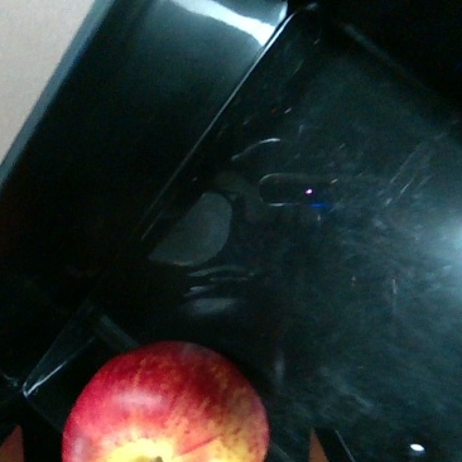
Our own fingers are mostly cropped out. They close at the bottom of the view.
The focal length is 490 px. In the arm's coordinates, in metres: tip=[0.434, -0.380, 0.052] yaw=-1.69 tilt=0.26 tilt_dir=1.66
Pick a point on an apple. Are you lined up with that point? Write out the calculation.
Apple: at (165, 446)
Where the gripper would land: (166, 459)
Offset right in the image: about 0.003 m
Offset up in the image: about 0.010 m
Image right, in the arm's axes = (cos(yaw), sin(yaw)) = (cos(-1.69), sin(-1.69)) = (-0.119, -0.993)
Image up, in the arm's axes = (-sin(yaw), cos(yaw)) = (0.993, -0.119)
Move = offset right * image right + offset up * image up = 0.003 * (-0.119, -0.993) + 0.010 * (0.993, -0.119) = (0.010, -0.004) m
New position = tip + move = (0.434, -0.380) + (0.010, -0.004) = (0.444, -0.384) m
Distance to move = sqrt(0.010^2 + (-0.004)^2) = 0.011 m
Lined up (within 0.02 m)? 0.011 < 0.02, so yes
